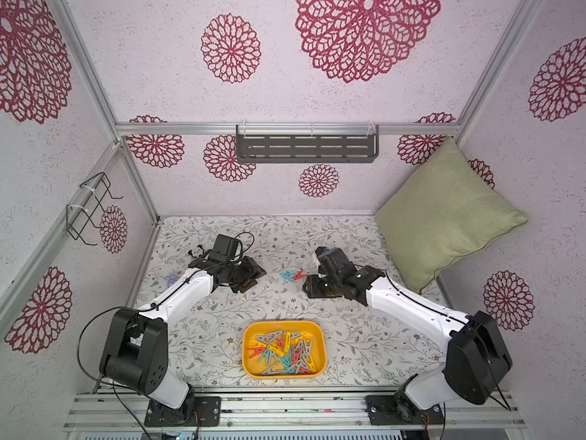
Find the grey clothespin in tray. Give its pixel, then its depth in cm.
(271, 372), 81.2 cm
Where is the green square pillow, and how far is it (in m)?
(443, 215), 0.870 m
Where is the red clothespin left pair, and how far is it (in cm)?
(257, 351), 84.7 cm
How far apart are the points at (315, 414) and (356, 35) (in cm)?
106.1
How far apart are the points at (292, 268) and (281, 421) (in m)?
0.512
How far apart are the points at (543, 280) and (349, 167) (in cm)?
68.9
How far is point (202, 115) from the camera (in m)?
0.932
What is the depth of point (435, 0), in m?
0.708
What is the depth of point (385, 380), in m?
0.809
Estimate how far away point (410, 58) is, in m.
0.809
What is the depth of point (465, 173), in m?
0.892
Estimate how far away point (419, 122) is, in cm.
96.3
